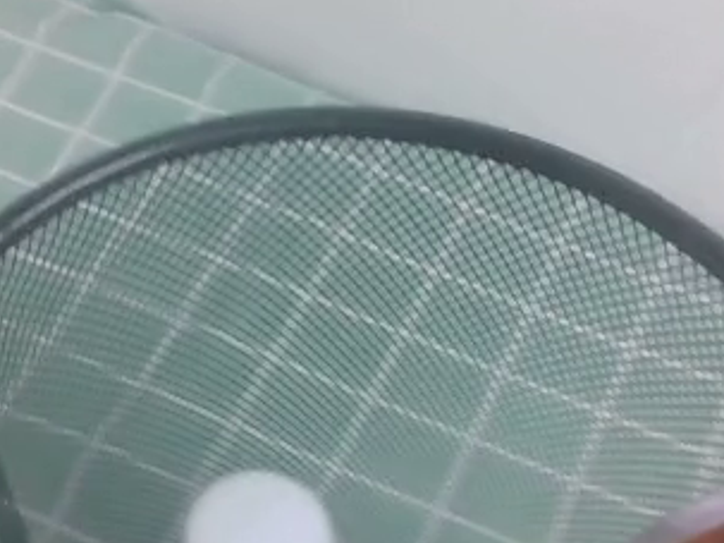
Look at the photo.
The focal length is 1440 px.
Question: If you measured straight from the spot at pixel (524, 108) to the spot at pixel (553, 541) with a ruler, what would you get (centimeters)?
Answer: around 21.1 cm

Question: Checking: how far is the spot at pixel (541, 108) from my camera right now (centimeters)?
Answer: around 69.5 cm

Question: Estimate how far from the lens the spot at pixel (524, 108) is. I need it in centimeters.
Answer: around 70.0 cm

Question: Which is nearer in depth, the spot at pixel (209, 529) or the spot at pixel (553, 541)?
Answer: the spot at pixel (209, 529)

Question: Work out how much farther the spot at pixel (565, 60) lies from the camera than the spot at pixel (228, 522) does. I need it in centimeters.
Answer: around 31.1 cm

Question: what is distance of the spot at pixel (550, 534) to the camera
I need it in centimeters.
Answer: around 61.0 cm

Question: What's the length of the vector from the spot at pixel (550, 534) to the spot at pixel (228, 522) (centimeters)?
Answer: around 28.1 cm

